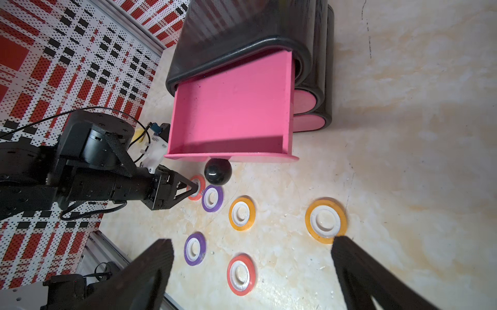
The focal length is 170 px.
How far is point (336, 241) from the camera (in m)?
0.092
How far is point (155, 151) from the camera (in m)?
0.560
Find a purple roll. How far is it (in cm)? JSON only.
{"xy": [194, 258], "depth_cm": 35.2}
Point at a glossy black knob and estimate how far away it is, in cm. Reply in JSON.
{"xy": [218, 170], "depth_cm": 19.0}
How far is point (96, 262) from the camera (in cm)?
54.8
